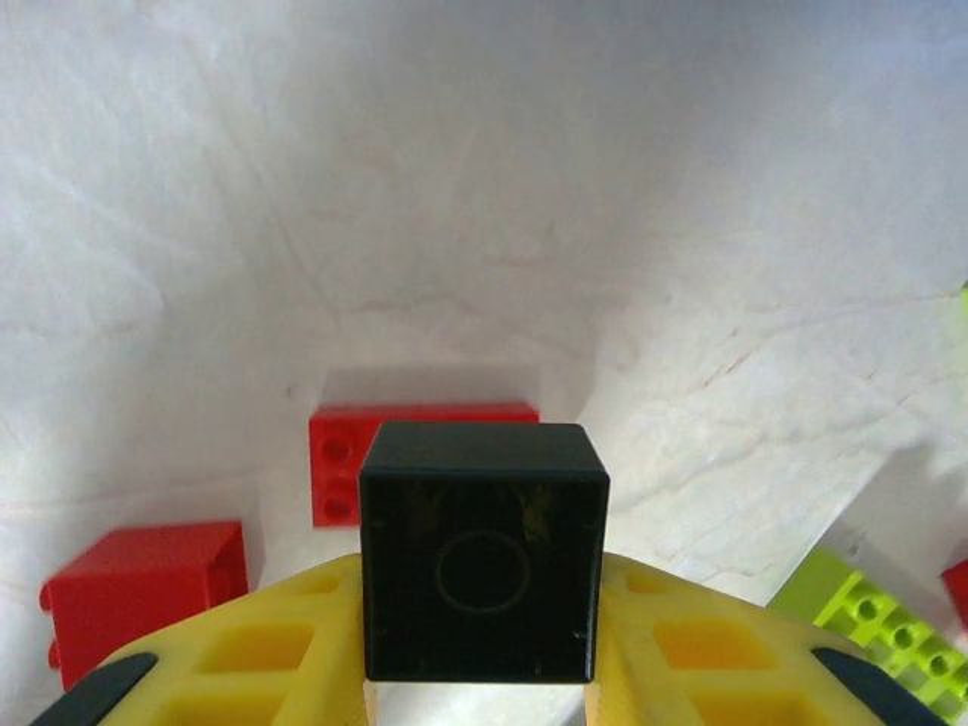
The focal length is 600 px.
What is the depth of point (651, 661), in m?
0.064
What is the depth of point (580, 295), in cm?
18.2
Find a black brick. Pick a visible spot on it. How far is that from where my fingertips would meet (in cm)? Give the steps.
Where the fingertips would meet: pixel (480, 589), depth: about 9.3 cm
Black brick: pixel (484, 552), depth: about 8.0 cm
Forward = object depth - fingertip depth = 8.0 - 9.3 = -1.3 cm
Right of the fingertips: about 0.0 cm
Down from the fingertips: about -1.0 cm
Distance = sqrt(forward^2 + right^2 + down^2) = sqrt((-1.3)^2 + 0.0^2 + (-1.0)^2) = 1.6 cm
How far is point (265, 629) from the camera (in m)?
0.070
